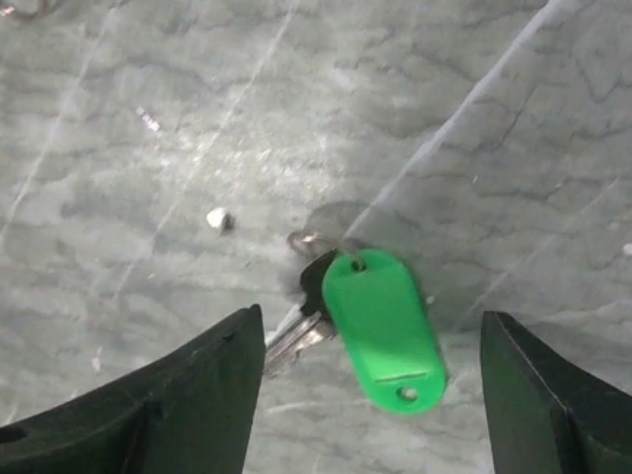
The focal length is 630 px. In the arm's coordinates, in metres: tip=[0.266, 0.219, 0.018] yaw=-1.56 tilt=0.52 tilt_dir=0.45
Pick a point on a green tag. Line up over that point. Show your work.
Green tag: pixel (369, 292)
Where the gripper would land: (377, 314)
Error right in the image ≈ -0.002 m
Error up in the image ≈ 0.006 m
Image right, in the arm's axes = (cos(yaw), sin(yaw)) = (cos(-1.56), sin(-1.56)) = (0.011, -1.000)
Image up, in the arm's axes = (-sin(yaw), cos(yaw)) = (1.000, 0.011)
Move = error right × image right + error up × image up = -0.002 × (0.011, -1.000) + 0.006 × (1.000, 0.011) = (0.006, 0.002) m
New position = tip + move = (0.266, 0.219) + (0.006, 0.002) = (0.272, 0.221) m
Length of the move = √(0.006² + 0.002²) = 0.006 m
Lined up before moving (within 0.02 m)? 0.006 < 0.02, so yes
